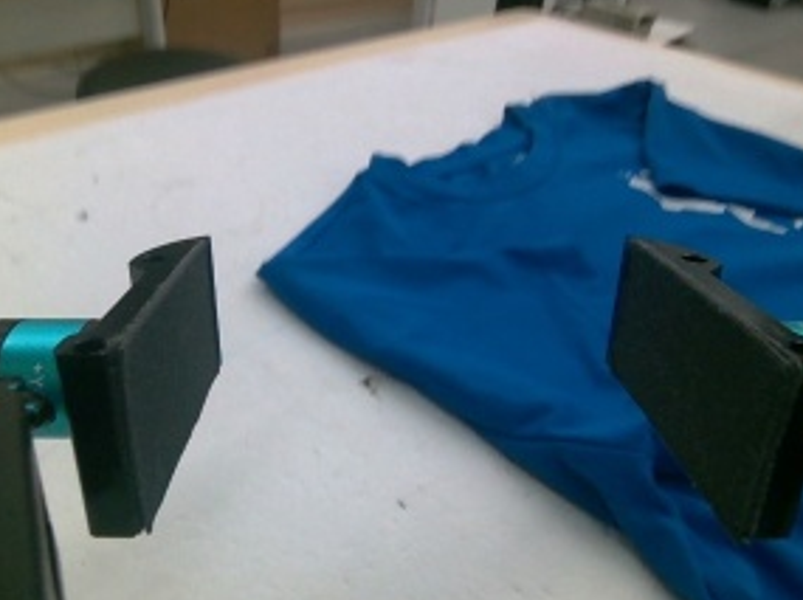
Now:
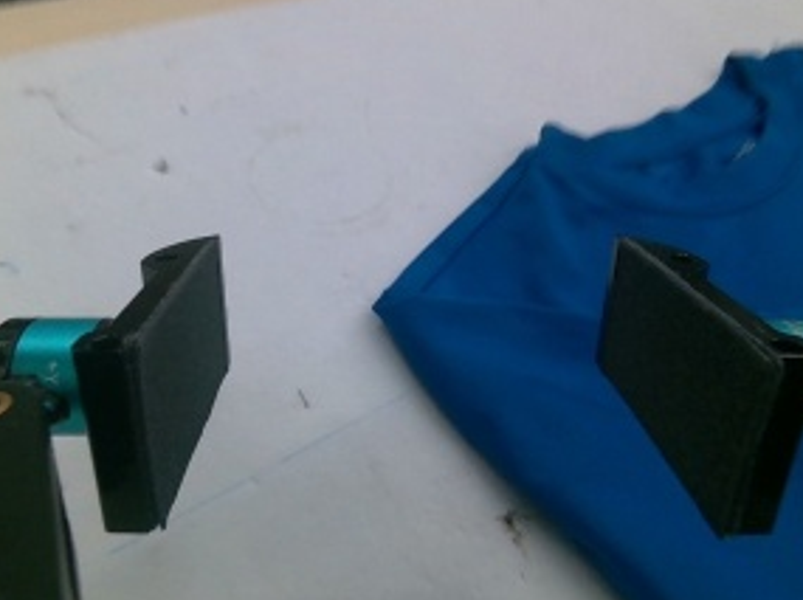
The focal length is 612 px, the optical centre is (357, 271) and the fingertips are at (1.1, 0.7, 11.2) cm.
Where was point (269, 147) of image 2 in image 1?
[166, 196]
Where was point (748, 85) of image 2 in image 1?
[519, 123]
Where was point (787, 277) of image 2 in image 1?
[554, 228]
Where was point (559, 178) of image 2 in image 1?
[384, 185]
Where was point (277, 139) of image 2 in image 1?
[172, 190]
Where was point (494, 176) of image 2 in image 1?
[338, 192]
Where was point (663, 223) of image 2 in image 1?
[465, 207]
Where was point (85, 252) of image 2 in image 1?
[30, 274]
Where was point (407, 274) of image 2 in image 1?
[280, 255]
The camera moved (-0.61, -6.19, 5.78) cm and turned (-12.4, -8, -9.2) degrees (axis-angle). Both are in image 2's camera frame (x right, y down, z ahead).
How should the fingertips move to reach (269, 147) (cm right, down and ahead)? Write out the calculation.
Same point in image 1: (166, 196)
Lens distortion: small
With the camera's turn undone = (166, 196) rotated by (12.4, 8, 9.2) degrees = (274, 37)
Disparity in y = 37 − 147 = -110 px
Pixels from centre = 37 − 271 = -234 px
Depth = (focal length × move down − pixels from centre × move ahead) / disparity = (612 × (-6.19) − (-234) × 5.78) / (-110) = (-3788.28 − (-1352.52)) / (-110) = -2435.76 / (-110) = 22.1 cm
Right of the camera = (x − centre x) × depth / focal length = (269 − 357) × 22.1 / 612 = -3.2 cm
Down from the camera = (y − centre y) × depth / focal length = (147 − 271) × 22.1 / 612 = -4.5 cm
From the fingertips = (right, down, depth) − fingertips = (-3.2, -4.5, 22.1) − (1.1, 0.7, 11.2) = (-4.3, -5.2, 10.9) cm
Is that point where the fingertips would close? no
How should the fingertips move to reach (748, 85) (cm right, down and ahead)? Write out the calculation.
Same point in image 1: (519, 123)
Lens distortion: small
With the camera's turn undone = (519, 123) rotated by (12.4, 8, 9.2) degrees = (668, 1)
Disparity in y = 1 − 85 = -84 px
Pixels from centre = 1 − 271 = -270 px
Depth = (focal length × move down − pixels from centre × move ahead) / disparity = (612 × (-6.19) − (-270) × 5.78) / (-84) = (-3788.28 − (-1560.6)) / (-84) = -2227.68 / (-84) = 26.5 cm
Right of the camera ≈ 17.1 cm
Down from the camera ≈ -8.1 cm
From the fingertips = (right, down, depth) − fingertips = (17.1, -8.1, 26.5) − (1.1, 0.7, 11.2) = (16.0, -8.8, 15.3) cm
Is that point where the fingertips would close? no
